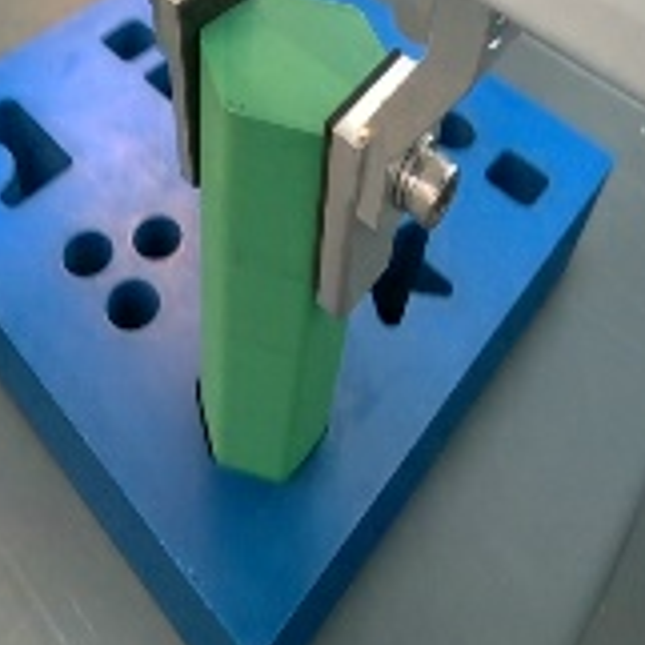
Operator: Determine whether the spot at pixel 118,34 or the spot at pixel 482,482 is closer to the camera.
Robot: The spot at pixel 482,482
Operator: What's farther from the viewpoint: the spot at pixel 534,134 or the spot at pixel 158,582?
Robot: The spot at pixel 534,134
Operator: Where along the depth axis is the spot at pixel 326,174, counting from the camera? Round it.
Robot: Roughly 13 centimeters
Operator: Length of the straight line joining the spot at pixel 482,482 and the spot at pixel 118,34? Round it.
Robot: Roughly 23 centimeters
